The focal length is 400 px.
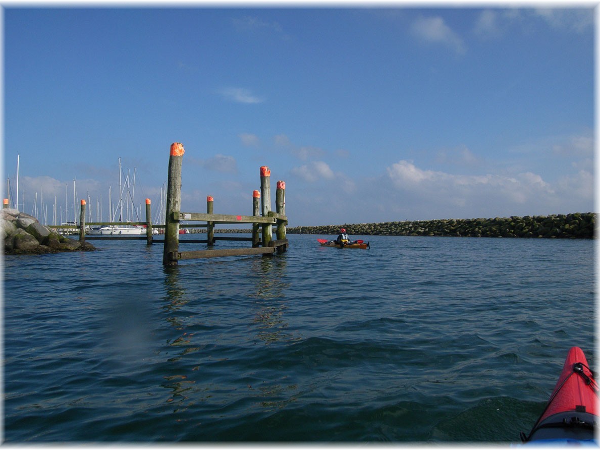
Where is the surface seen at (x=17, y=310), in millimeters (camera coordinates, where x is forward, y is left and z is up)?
(7048, 4977, -1511)

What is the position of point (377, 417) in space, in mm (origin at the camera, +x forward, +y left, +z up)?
(3301, -640, -1588)

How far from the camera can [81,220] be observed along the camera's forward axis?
2544cm

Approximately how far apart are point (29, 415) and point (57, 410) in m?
0.20

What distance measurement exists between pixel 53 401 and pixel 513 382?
14.3ft

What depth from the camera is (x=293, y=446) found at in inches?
117

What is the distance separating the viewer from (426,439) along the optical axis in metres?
3.04

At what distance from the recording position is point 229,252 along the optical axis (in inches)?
528

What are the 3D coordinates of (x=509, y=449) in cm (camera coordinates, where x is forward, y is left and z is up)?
(284, -149, -160)

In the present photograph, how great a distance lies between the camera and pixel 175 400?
3.58 metres

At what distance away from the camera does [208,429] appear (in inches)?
122

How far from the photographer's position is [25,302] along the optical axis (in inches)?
306

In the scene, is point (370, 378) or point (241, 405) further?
point (370, 378)

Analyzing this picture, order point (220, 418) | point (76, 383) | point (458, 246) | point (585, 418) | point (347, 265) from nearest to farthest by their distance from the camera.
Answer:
point (585, 418) → point (220, 418) → point (76, 383) → point (347, 265) → point (458, 246)

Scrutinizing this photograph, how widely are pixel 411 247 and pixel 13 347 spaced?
24.5 metres

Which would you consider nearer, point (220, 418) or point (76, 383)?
point (220, 418)

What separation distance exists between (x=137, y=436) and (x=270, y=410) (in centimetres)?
105

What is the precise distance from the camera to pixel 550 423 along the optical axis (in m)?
2.79

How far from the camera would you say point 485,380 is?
406 cm

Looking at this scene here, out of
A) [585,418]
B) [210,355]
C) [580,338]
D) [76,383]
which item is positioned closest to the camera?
[585,418]

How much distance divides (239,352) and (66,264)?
491 inches

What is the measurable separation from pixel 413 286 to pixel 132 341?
6.99 m
